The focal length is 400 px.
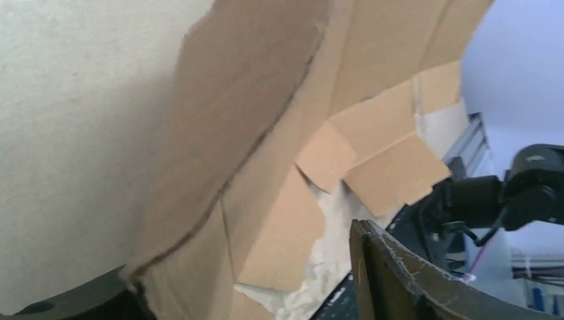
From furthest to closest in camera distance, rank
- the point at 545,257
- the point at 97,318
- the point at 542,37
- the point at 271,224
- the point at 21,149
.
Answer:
1. the point at 545,257
2. the point at 542,37
3. the point at 271,224
4. the point at 21,149
5. the point at 97,318

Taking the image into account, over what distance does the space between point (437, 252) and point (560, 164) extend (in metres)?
0.159

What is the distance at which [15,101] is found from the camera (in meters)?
0.159

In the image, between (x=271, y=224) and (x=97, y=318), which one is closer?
(x=97, y=318)

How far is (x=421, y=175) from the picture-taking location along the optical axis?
13.20 inches

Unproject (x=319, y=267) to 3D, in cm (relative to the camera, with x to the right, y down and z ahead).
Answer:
(2.8, 7.9, 29.0)

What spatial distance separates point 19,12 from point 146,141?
0.237 feet

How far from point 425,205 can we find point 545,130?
1.244 ft

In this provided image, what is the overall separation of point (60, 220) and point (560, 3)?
2.368 feet

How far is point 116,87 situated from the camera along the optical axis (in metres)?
0.191

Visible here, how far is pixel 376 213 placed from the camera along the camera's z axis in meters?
0.326

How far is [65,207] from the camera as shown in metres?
0.166

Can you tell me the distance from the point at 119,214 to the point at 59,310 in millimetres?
113

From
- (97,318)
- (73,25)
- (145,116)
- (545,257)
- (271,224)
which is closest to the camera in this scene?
(97,318)

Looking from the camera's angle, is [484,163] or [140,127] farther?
[484,163]

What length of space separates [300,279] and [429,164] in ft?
0.519

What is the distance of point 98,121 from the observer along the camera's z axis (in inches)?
7.16

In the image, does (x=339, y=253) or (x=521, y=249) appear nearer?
(x=339, y=253)

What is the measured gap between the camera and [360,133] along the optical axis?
1.059ft

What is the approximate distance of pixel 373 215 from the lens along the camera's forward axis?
1.066 feet

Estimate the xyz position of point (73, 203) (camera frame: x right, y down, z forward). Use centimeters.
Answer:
(-8.6, 1.8, 16.9)

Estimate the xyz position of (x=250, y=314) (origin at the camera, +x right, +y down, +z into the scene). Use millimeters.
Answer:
(-18, 89, 229)

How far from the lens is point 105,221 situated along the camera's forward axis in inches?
7.00
